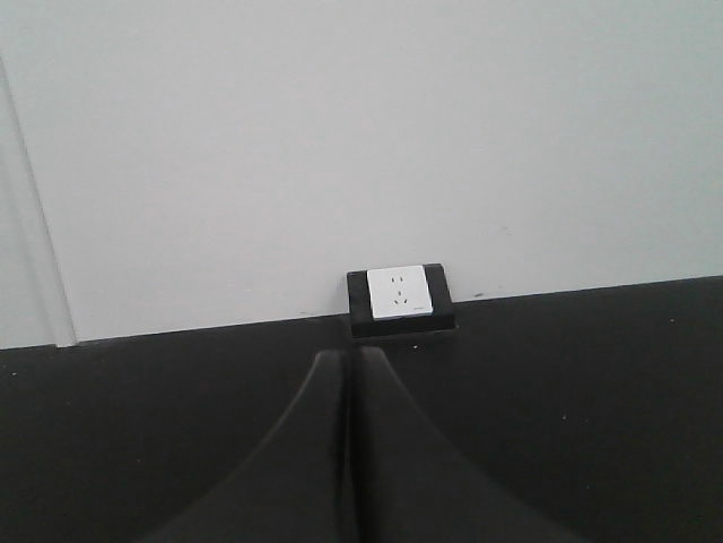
Let me check the distance from the socket box @ <398, 299> to the spot at <434, 191>.
about 6.5in
Estimate the camera's range to the spot at <53, 325>.
about 33.1in
How much distance lies between the spot at <349, 79> and the spot at <467, 474>, point to point?
about 28.7in
